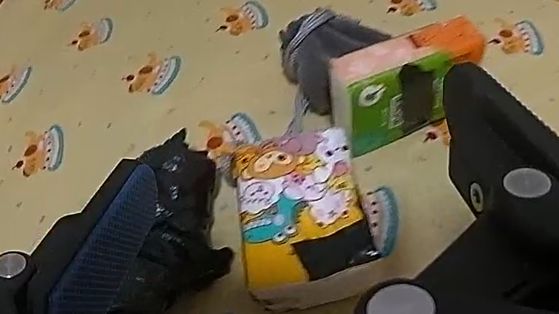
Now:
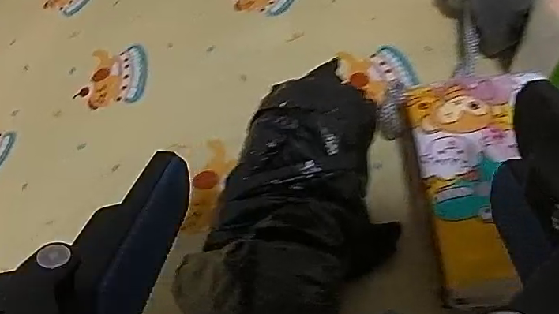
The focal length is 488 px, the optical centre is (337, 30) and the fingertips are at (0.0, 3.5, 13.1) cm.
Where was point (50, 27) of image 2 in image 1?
out of view
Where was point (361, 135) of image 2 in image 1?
[196, 185]
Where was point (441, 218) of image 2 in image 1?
[248, 241]
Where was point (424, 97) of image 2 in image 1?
[246, 153]
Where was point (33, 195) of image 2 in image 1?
out of view
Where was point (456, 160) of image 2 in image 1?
[262, 199]
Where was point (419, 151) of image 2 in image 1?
[239, 194]
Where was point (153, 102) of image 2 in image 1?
[68, 168]
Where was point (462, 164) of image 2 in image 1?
[265, 202]
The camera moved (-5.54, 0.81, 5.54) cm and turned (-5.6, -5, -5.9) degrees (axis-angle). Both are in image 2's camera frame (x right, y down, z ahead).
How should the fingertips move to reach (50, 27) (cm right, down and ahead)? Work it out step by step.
Same point in image 1: out of view, so can't triangulate
Depth ≈ 23.1 cm
Right of the camera ≈ -15.5 cm
Down from the camera ≈ -0.2 cm
Offset = (right, down, depth) − fingertips = (-15.5, -0.2, 23.1) − (0.0, 3.5, 13.1) = (-15.5, -3.7, 10.0) cm
Between the fingers? no
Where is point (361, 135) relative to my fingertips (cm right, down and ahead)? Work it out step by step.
Same point in image 1: (196, 185)
Lens distortion: too large to triangulate
Depth ≈ 15.2 cm
Right of the camera = (x − centre x) × depth / focal length = (361 − 337) × 15.2 / 488 = 0.7 cm
Down from the camera = (y − centre y) × depth / focal length = (135 − 30) × 15.2 / 488 = 3.3 cm
Offset = (right, down, depth) − fingertips = (0.7, 3.3, 15.2) − (0.0, 3.5, 13.1) = (0.7, -0.2, 2.1) cm
Between the fingers? no
